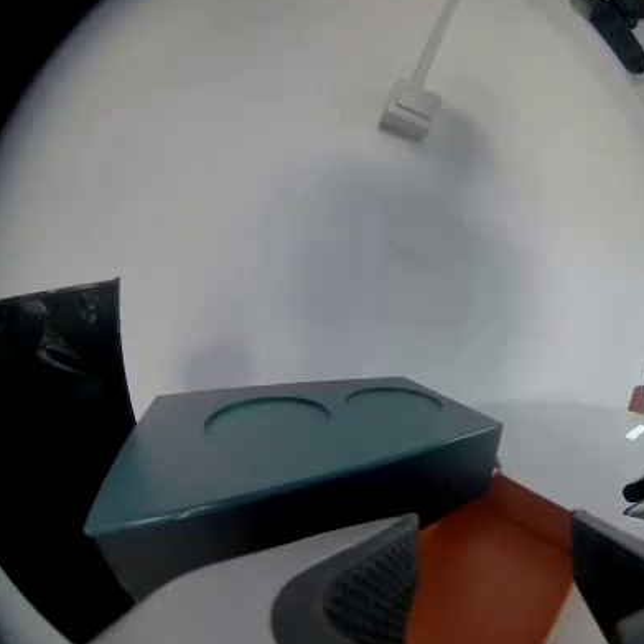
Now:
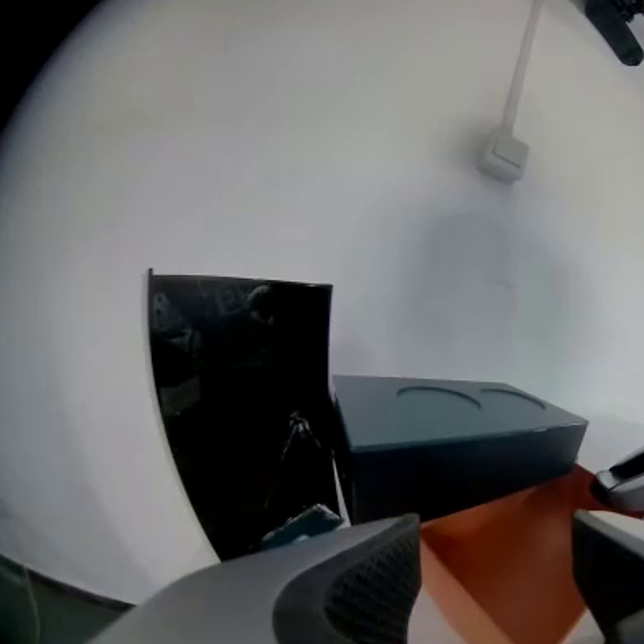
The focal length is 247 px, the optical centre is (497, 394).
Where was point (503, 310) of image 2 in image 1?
[413, 291]
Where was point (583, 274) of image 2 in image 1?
[511, 249]
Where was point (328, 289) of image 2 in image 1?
[115, 284]
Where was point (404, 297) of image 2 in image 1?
[285, 282]
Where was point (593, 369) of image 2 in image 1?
[528, 356]
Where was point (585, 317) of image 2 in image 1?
[515, 297]
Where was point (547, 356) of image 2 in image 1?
[473, 343]
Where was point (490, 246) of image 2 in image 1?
[393, 215]
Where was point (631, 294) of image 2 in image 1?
[567, 272]
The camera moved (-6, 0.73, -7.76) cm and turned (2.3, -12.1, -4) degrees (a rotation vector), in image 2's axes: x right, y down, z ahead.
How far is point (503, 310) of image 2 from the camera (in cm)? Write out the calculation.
In image 1: (413, 291)
Lens distortion: too large to triangulate
Depth ≈ 52.9 cm
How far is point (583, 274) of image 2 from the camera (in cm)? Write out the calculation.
In image 1: (511, 249)
Lens distortion: too large to triangulate
Depth ≈ 61.0 cm
